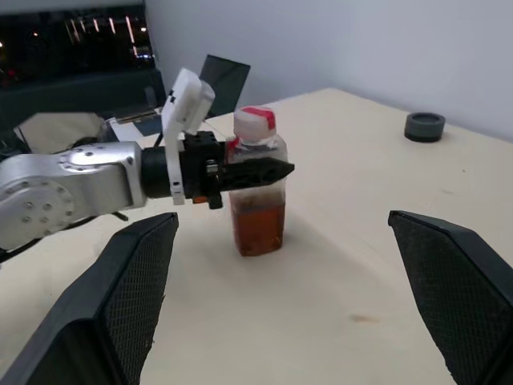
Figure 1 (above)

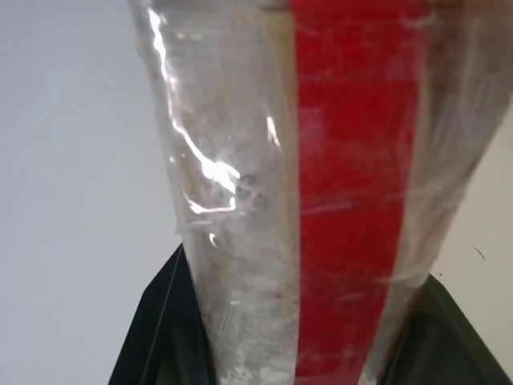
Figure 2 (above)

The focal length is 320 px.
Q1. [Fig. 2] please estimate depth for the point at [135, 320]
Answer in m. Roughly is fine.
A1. about 0.06 meters

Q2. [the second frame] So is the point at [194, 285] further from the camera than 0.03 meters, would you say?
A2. yes

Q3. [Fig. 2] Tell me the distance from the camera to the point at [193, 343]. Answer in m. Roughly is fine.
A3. about 0.06 meters

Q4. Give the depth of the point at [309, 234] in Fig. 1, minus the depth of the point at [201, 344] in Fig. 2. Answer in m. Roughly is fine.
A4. 0.33 meters

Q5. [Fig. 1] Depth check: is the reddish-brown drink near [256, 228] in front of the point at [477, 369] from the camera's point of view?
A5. no

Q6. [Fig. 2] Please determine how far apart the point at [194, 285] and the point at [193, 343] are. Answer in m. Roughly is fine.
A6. about 0.01 meters

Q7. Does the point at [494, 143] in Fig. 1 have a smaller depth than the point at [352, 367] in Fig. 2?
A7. no

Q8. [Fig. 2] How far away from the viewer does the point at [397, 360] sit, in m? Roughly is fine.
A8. about 0.07 meters

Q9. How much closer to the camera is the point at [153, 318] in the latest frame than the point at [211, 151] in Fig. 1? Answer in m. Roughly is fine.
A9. 0.22 meters

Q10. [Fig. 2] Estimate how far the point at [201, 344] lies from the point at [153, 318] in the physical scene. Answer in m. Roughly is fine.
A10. about 0.01 meters

